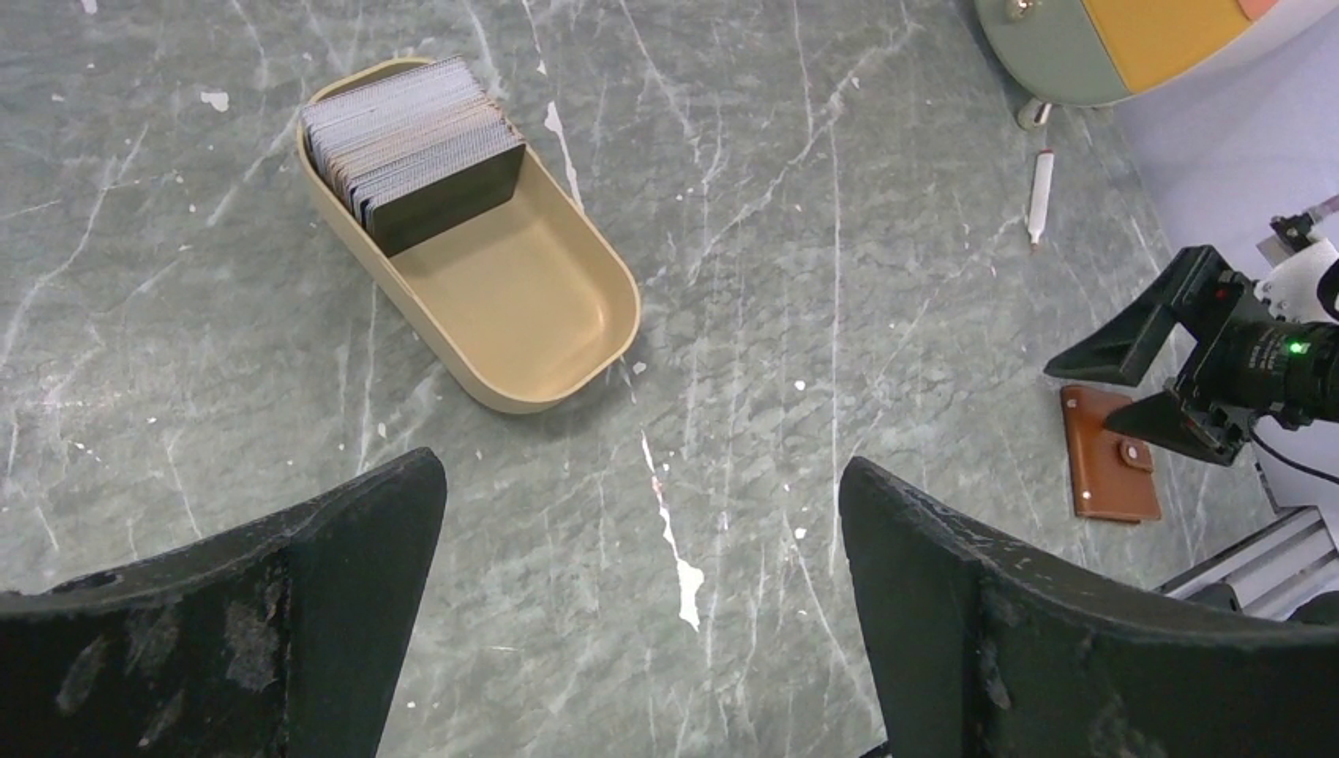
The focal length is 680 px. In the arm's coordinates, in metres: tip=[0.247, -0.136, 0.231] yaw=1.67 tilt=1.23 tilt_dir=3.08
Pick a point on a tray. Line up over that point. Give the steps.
Tray: pixel (513, 291)
Where the gripper would land: (477, 539)
Gap right in the image: about 0.005 m
Gap up in the image: about 0.135 m
Image right, in the arm's axes = (cos(yaw), sin(yaw)) = (cos(1.67), sin(1.67)) = (-0.099, 0.995)
Image up, in the arm's axes = (-sin(yaw), cos(yaw)) = (-0.995, -0.099)
Move = gap right * image right + gap up * image up = 0.005 * (-0.099, 0.995) + 0.135 * (-0.995, -0.099) = (-0.135, -0.008) m
Goal = tip + move = (0.247, -0.136) + (-0.135, -0.008) = (0.112, -0.144) m
Length of the move = sqrt((-0.135)^2 + (-0.008)^2) = 0.135 m
Lined up to begin with (within 0.02 m)? 0.135 >= 0.02, so no
